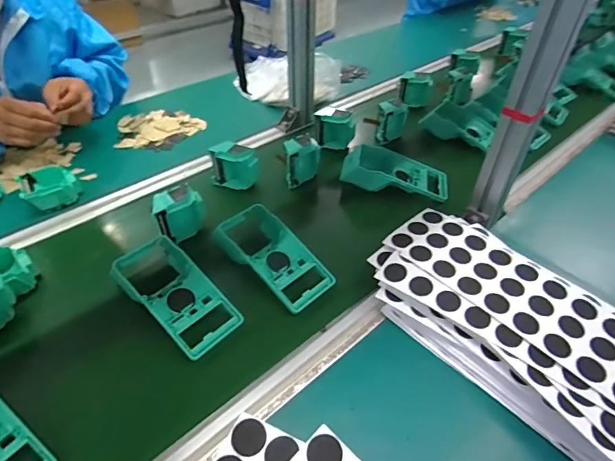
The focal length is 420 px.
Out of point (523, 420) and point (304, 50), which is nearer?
point (523, 420)

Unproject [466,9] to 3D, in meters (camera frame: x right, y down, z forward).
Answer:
(0.623, -0.867, 1.629)

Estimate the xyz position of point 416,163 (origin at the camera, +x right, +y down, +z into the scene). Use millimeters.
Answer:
(206, -126, 788)

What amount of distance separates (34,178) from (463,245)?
2.288 ft

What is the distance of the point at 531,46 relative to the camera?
0.49 m

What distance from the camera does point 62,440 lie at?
47.5 centimetres

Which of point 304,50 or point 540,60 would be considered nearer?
point 540,60

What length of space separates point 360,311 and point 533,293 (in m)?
0.22

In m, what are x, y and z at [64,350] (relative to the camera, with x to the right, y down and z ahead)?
(-0.306, 0.152, 0.546)

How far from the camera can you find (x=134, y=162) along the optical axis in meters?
0.82

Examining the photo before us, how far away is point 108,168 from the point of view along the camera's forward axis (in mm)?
808

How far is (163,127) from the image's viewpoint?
0.90 metres

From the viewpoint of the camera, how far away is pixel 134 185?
2.493 feet

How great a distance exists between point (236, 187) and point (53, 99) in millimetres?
366

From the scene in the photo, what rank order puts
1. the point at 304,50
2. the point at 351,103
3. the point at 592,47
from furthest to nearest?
1. the point at 592,47
2. the point at 351,103
3. the point at 304,50

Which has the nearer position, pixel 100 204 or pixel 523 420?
pixel 523 420

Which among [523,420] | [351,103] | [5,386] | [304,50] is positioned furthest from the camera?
[351,103]

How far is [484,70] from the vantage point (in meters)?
1.21

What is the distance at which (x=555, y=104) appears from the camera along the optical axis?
994 millimetres

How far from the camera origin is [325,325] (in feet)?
1.84

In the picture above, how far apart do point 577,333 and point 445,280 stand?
0.16m

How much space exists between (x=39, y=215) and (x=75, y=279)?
6.50 inches

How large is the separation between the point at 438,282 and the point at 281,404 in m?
0.24
